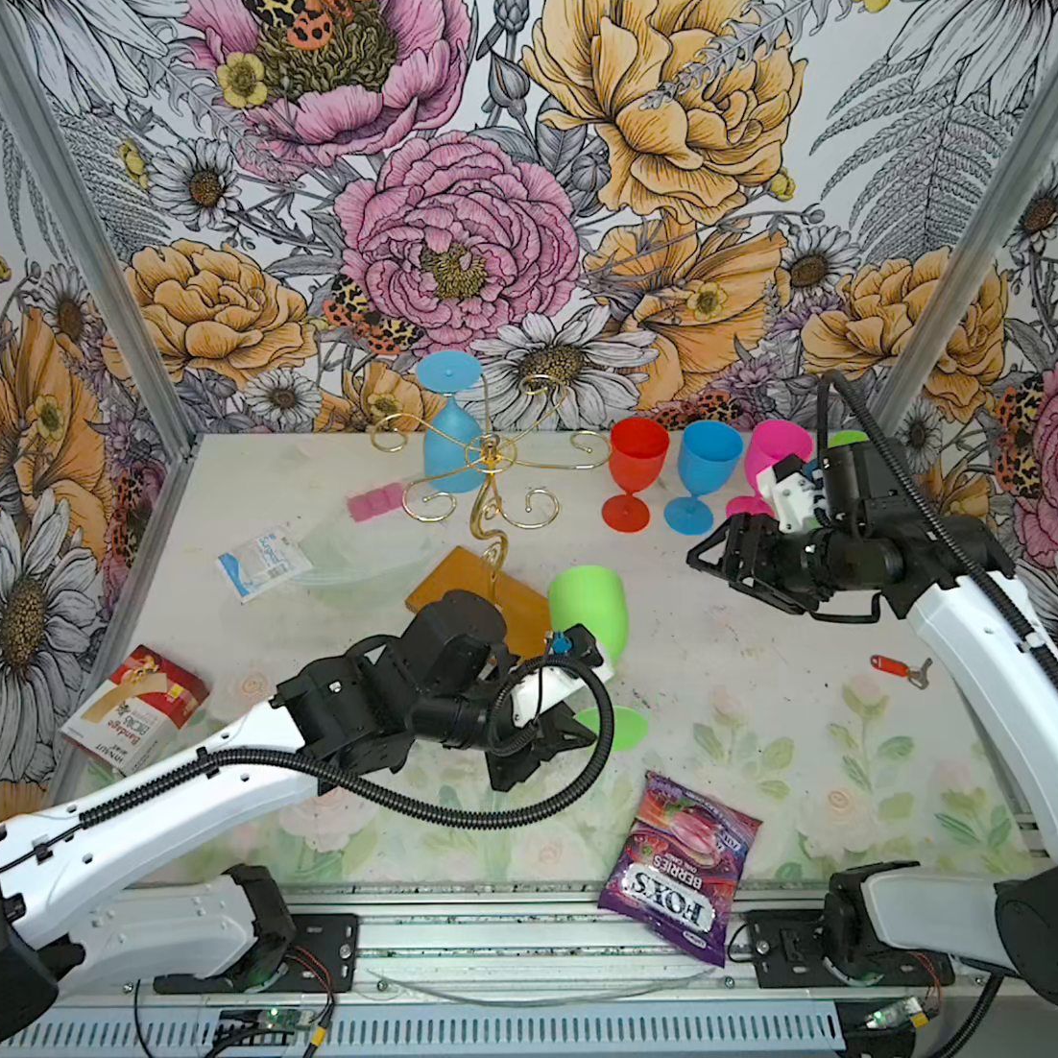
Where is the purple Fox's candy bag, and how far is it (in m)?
(676, 873), 0.786 m
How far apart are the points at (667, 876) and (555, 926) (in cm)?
13.2
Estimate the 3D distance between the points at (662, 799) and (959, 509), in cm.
63.6
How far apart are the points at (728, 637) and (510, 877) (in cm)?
42.7
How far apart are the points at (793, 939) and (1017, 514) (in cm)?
61.0
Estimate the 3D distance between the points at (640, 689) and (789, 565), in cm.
34.1
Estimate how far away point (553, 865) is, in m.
0.817
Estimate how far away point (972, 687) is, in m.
0.499
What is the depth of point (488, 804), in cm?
85.6
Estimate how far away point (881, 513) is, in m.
0.594
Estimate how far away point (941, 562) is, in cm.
52.0
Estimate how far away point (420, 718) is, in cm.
56.4
